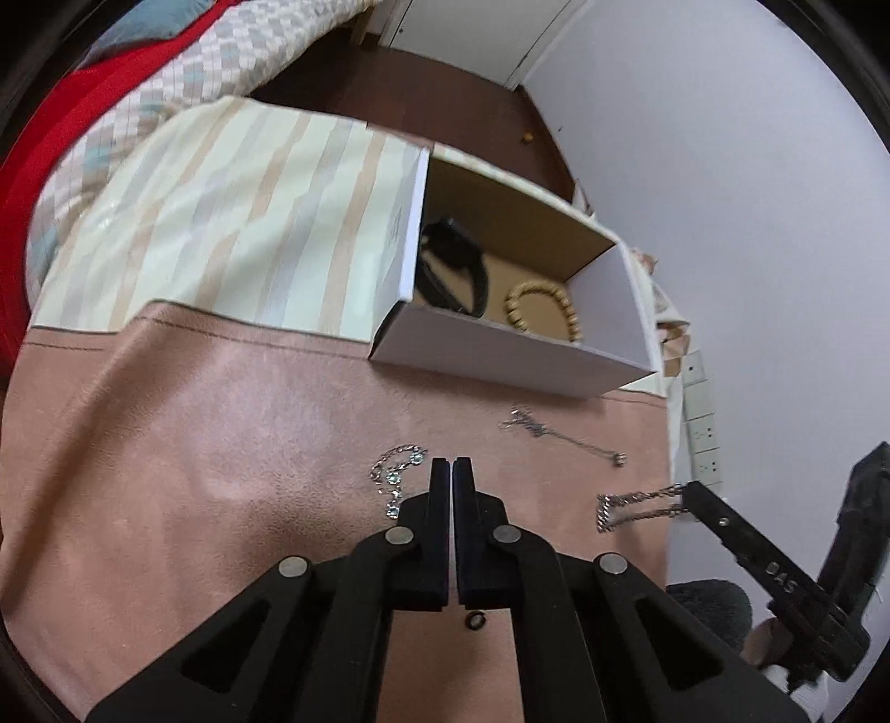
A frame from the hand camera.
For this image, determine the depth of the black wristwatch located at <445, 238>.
0.225 meters or so.
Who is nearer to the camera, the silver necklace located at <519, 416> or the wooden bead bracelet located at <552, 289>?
The closer one is the silver necklace.
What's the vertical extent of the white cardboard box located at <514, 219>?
I'd say 0.070 meters.
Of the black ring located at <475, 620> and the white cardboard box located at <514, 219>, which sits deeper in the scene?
I'd go with the white cardboard box.
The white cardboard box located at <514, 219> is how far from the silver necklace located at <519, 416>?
Around 0.144 meters.
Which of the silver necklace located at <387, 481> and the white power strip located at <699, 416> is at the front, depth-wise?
The silver necklace is nearer the lens.
